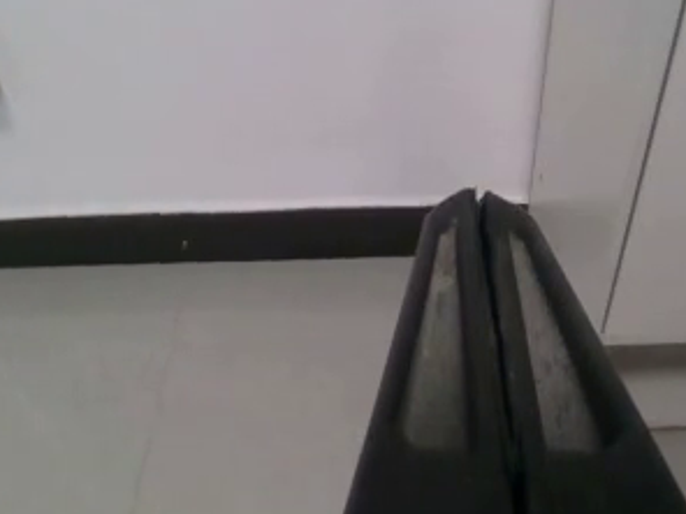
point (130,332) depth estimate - 72 centimeters
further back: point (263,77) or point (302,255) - point (302,255)
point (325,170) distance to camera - 71 centimeters
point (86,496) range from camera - 61 centimeters
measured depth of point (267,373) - 68 centimeters
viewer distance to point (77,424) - 65 centimeters
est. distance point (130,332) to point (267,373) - 14 centimeters
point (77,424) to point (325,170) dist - 31 centimeters
